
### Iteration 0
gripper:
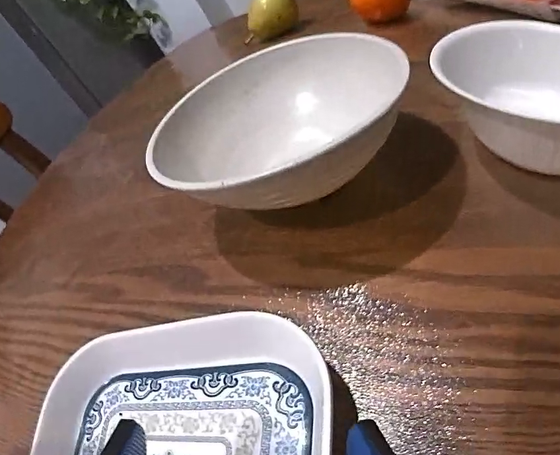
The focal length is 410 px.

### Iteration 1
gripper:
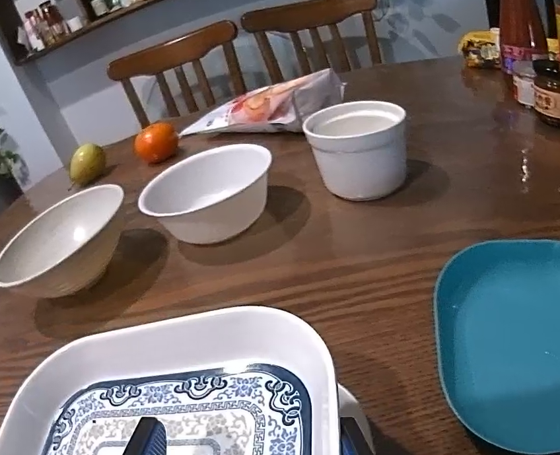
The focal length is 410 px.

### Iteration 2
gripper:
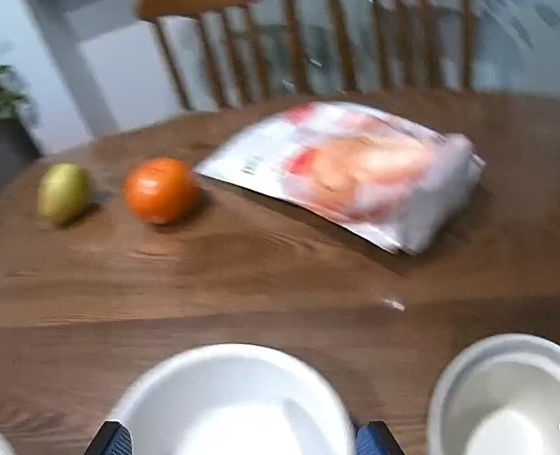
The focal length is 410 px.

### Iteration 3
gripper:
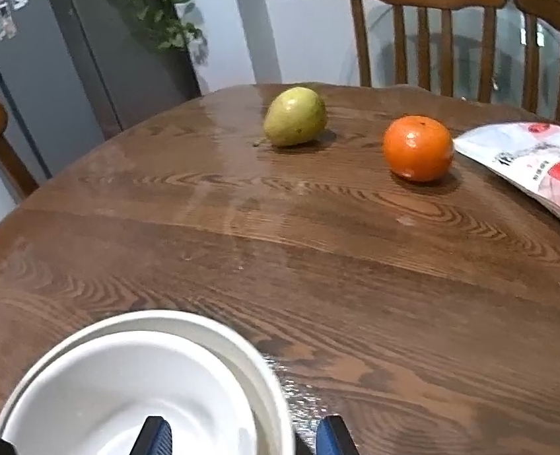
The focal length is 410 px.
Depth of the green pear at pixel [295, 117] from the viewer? Around 14.8 inches
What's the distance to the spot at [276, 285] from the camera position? Around 10.3 inches
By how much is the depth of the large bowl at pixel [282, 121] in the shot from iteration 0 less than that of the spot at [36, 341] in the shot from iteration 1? 1.5 inches
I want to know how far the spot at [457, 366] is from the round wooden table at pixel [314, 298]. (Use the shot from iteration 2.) Around 5.0 inches
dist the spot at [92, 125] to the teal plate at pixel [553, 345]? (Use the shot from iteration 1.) Around 65.2 inches
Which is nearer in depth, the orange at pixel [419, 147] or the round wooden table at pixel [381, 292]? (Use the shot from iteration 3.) The round wooden table
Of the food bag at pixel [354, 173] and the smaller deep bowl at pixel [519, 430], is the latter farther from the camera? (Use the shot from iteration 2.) No
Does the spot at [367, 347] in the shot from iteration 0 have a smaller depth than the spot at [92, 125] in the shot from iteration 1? Yes
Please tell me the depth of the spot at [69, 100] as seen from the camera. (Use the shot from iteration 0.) Around 42.0 inches
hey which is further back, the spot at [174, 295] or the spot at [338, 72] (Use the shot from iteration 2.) The spot at [338, 72]
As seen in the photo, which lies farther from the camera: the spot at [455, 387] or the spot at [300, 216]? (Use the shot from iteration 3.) The spot at [300, 216]
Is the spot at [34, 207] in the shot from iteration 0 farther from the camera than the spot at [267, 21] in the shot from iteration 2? No
